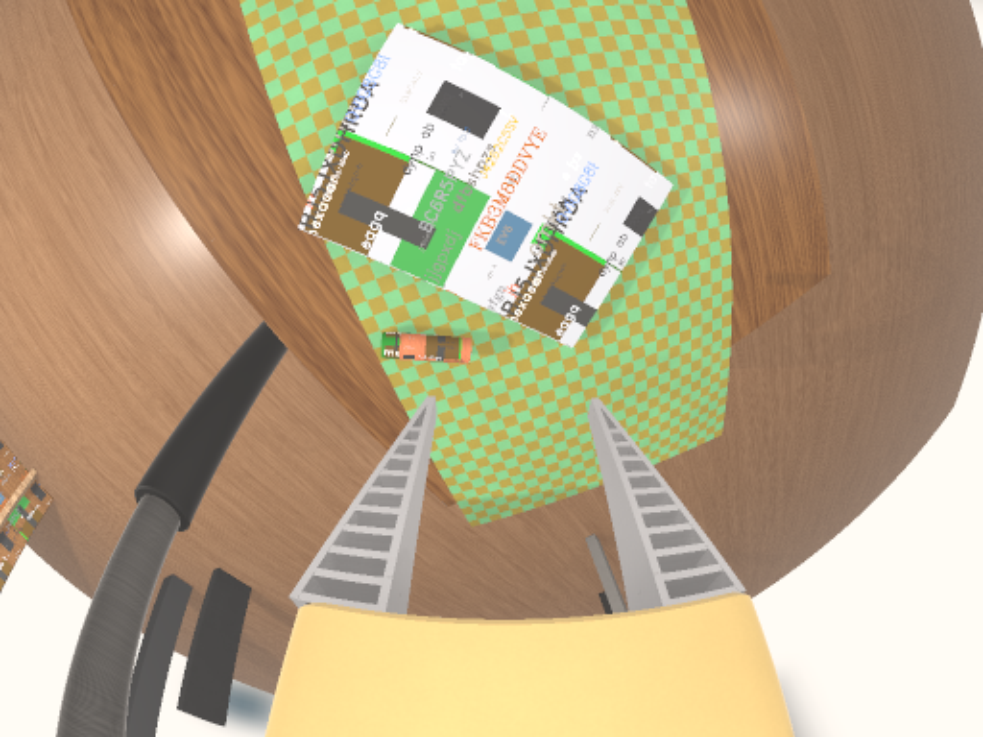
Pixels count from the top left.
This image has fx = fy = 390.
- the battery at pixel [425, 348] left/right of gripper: left
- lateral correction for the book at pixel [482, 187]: left
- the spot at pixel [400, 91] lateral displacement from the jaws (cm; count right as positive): -6.9
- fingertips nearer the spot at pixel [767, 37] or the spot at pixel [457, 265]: spot at pixel [457, 265]
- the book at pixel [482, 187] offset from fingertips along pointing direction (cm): 15.2
